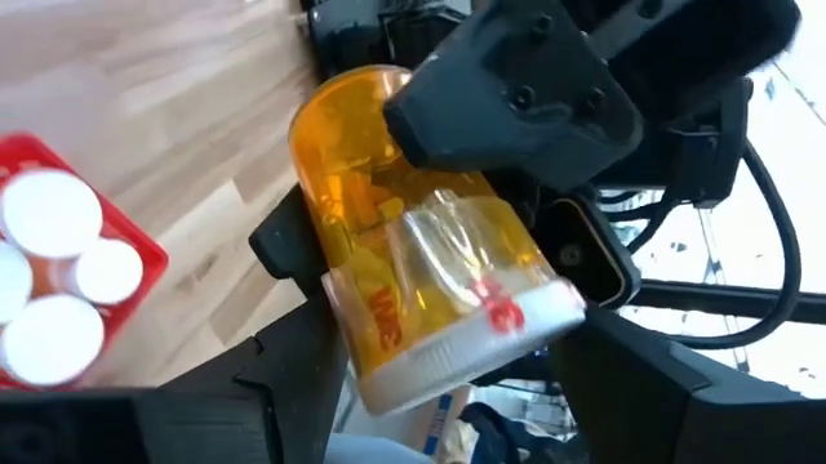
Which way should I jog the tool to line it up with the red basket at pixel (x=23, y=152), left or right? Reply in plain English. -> Left, no doubt.
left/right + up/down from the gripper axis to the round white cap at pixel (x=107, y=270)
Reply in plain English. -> Move 7.4in to the left and 1.7in down.
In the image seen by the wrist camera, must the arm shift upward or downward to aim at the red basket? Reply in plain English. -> It's up.
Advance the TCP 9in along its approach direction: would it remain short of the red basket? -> No
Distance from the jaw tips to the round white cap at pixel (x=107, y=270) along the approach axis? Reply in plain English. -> Approximately 4.7in.
